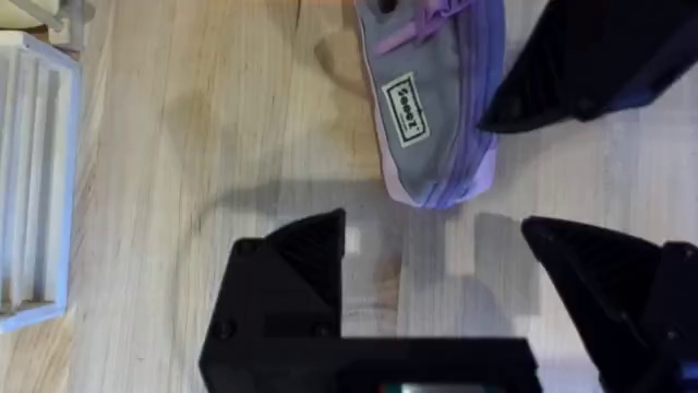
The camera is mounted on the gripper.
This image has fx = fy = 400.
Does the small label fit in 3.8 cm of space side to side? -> yes
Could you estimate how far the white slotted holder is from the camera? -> 27.0 cm
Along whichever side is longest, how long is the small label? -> 3.9 cm
